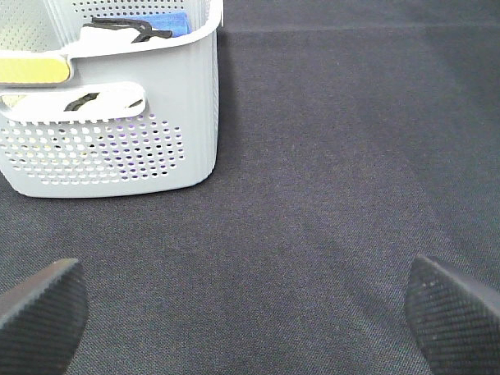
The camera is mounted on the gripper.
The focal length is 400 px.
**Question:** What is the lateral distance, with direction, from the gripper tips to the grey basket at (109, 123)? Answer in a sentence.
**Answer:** Centering the tool tip on the grey basket at (109, 123) calls for a sideways translation of 0.118 m to the left.

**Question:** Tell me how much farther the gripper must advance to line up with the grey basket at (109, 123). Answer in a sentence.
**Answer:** Projected onto the approach axis, the distance from the fingertips to the grey basket at (109, 123) comes to 0.255 m.

